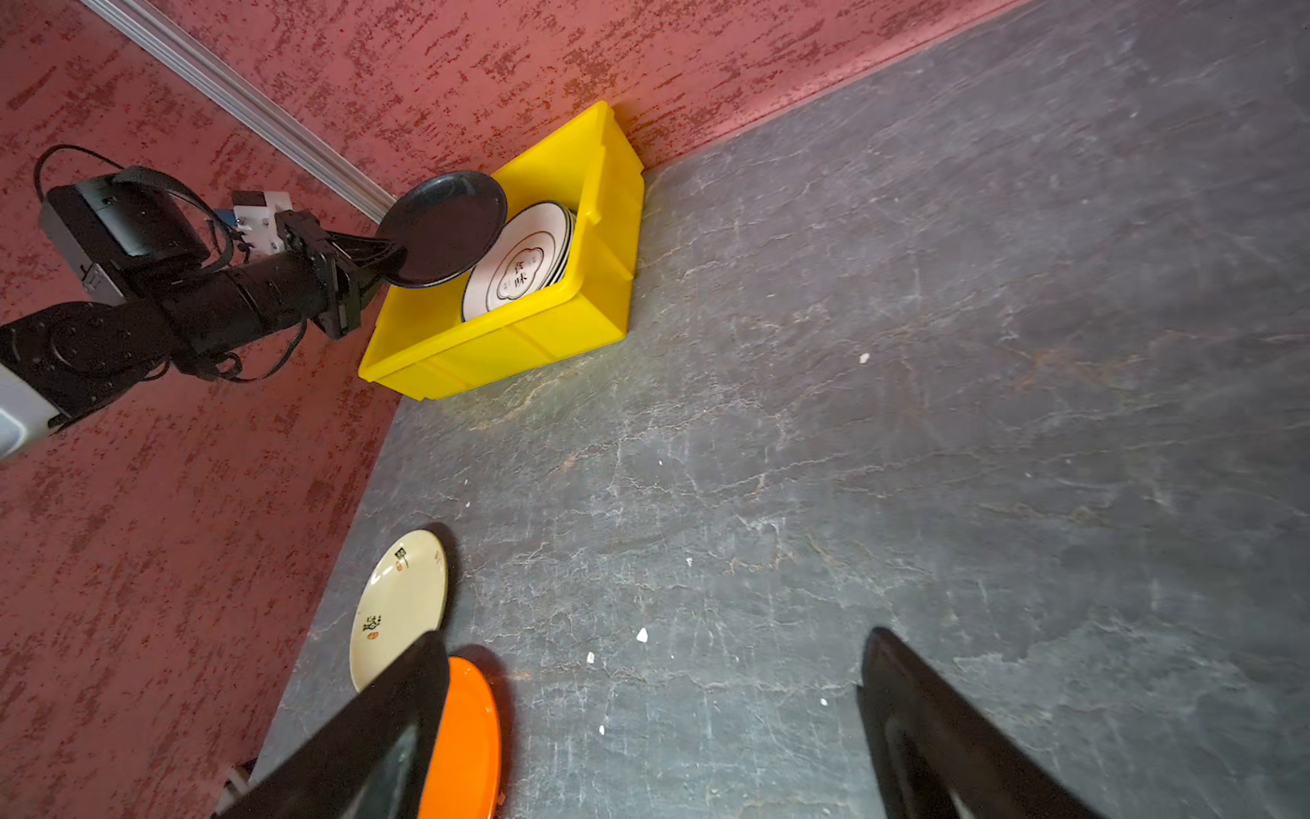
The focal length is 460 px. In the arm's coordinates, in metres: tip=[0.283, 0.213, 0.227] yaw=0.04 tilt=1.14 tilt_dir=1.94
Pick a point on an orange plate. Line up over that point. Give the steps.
Orange plate: at (461, 789)
Spot straight below the gripper: (875, 690)
Error right in the image ≈ -0.311 m
Error up in the image ≈ -0.054 m
Image right, in the arm's axes = (cos(yaw), sin(yaw)) = (cos(0.04), sin(0.04)) = (0.999, 0.040)
Image up, in the arm's axes = (-sin(yaw), cos(yaw)) = (-0.040, 0.999)
Move = error right × image right + error up × image up = -0.311 × (0.999, 0.040) + (-0.054) × (-0.040, 0.999) = (-0.309, -0.066) m
Goal = tip + move = (0.283, 0.213) + (-0.309, -0.066) = (-0.026, 0.147) m
Length of the move = √((-0.309)² + (-0.066)²) = 0.316 m
Lined up to begin with (within 0.02 m)? 0.316 ≥ 0.02, so no
